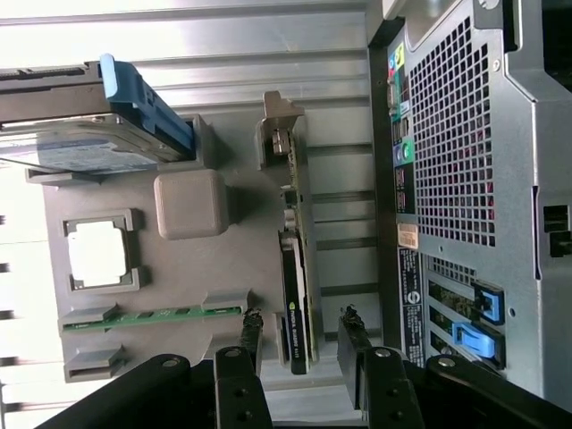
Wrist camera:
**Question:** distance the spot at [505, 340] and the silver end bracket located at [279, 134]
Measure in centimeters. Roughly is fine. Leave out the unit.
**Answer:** 16

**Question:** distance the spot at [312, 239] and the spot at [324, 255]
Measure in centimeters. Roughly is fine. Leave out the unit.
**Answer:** 2

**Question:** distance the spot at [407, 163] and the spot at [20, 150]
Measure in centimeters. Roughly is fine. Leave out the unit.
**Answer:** 24

